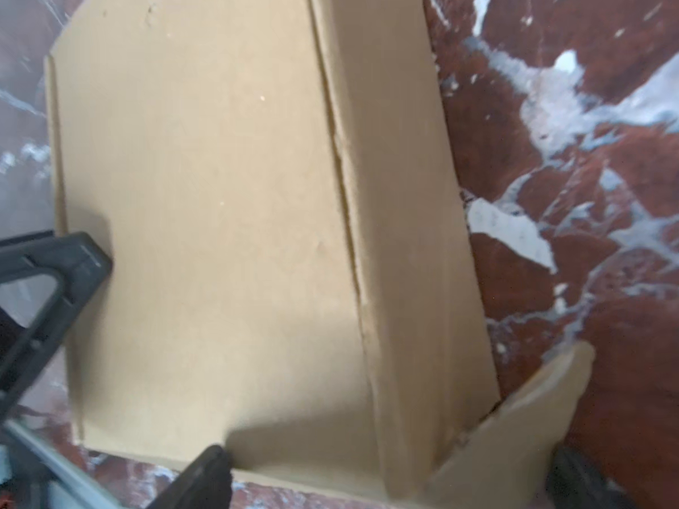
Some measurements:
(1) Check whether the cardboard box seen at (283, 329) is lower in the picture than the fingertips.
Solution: no
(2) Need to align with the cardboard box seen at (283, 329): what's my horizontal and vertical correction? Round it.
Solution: left 0.02 m, up 0.03 m
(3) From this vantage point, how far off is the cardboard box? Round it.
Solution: 0.09 m
